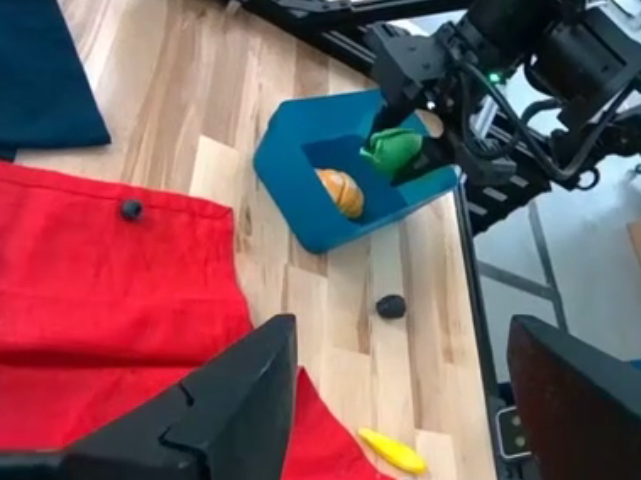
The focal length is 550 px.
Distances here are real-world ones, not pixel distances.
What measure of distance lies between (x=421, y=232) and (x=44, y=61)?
38.3 cm

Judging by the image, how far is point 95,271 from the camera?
378mm

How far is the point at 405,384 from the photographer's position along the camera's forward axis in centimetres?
48.1

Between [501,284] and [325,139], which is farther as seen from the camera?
[501,284]

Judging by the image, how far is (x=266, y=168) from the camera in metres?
0.493

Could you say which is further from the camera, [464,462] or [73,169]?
[464,462]

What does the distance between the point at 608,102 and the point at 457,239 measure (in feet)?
0.849

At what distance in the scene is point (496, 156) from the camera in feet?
1.422

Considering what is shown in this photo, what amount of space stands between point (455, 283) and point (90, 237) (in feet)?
1.209

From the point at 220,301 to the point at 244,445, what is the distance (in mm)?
341

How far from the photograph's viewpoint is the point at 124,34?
50.0 cm

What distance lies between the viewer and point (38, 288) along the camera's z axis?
0.347m

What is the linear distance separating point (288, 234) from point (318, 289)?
57 millimetres

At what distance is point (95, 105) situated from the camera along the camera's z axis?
437 millimetres

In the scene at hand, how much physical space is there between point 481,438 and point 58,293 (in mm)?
377

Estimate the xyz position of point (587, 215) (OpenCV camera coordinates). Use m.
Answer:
(1.548, -0.141, 3.054)

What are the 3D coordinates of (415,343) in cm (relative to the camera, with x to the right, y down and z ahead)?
(9.0, 9.8, 51.2)

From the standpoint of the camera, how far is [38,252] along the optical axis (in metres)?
0.362

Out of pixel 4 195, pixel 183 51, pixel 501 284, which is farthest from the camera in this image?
pixel 501 284

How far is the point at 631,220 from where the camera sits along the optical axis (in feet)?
11.146

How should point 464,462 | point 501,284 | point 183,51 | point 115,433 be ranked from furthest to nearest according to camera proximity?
point 501,284 → point 183,51 → point 464,462 → point 115,433

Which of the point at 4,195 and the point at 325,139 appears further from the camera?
the point at 325,139

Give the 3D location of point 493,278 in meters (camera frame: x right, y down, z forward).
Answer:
(0.710, 0.157, 2.200)
